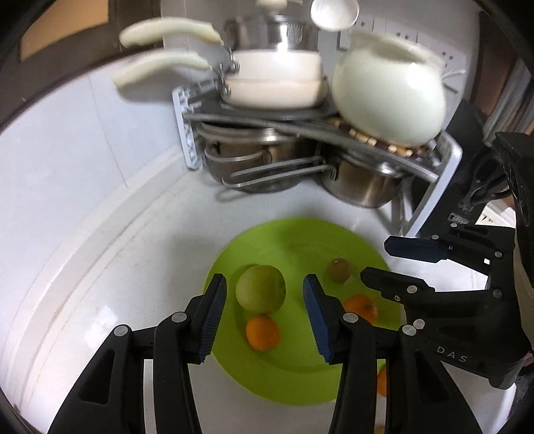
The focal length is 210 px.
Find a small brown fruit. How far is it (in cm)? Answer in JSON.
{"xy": [339, 270], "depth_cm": 21.3}
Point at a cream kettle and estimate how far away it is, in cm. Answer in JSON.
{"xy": [387, 96], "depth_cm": 14.8}
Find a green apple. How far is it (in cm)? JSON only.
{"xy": [260, 289], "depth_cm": 17.7}
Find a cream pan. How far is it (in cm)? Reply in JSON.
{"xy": [273, 83], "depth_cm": 21.4}
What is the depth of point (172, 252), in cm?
25.8
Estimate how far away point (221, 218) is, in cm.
30.0
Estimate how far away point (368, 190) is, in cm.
28.6
